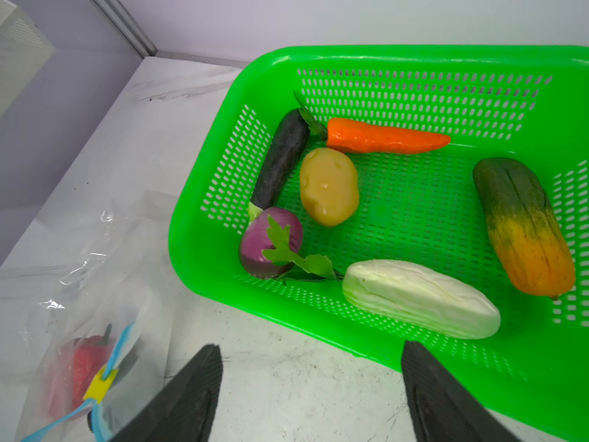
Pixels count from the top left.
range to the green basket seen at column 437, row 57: 0.222 m
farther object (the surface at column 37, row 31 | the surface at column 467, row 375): The surface at column 37, row 31
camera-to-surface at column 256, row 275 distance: 0.253 m
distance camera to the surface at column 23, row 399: 0.345 m
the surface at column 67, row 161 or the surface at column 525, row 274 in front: The surface at column 525, row 274
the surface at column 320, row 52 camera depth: 0.263 m
